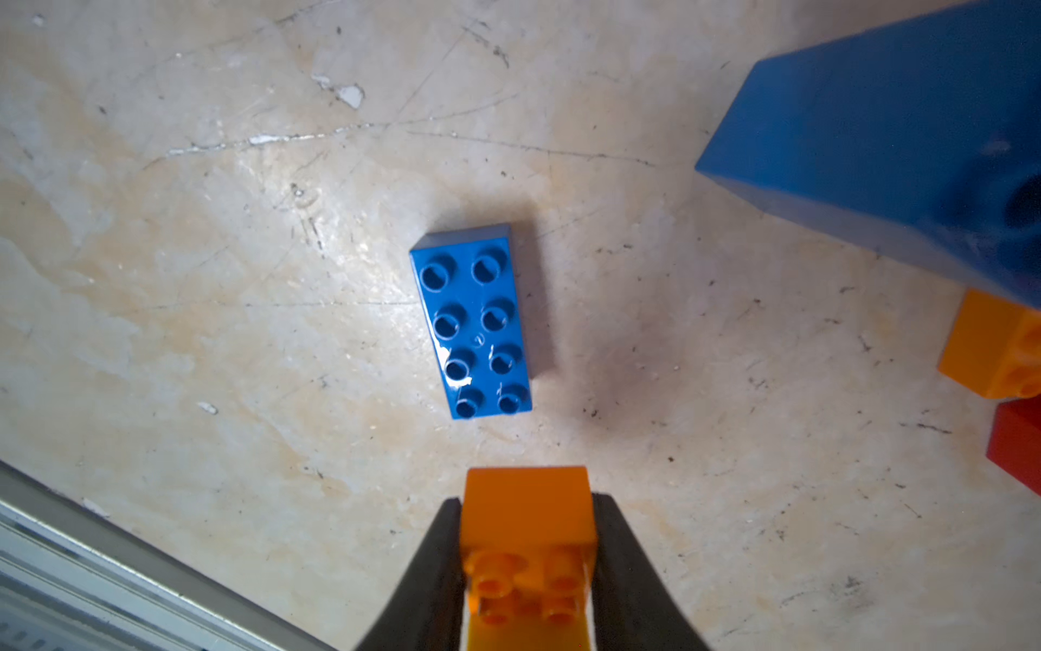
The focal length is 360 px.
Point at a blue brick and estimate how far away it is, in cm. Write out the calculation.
Location: (461, 261)
Edge pixels: (429, 329), (519, 317)
Size in pixels = √((519 − 429)² + (329 − 317)²) = 91 px
Actual size ≈ 3.0 cm
Distance from the camera = focal length × actual size / size in pixels = 360 × 3.0 / 91 = 11.9 cm
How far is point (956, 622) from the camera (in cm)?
23.5
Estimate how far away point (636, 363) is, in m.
0.154
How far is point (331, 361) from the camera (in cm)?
15.4
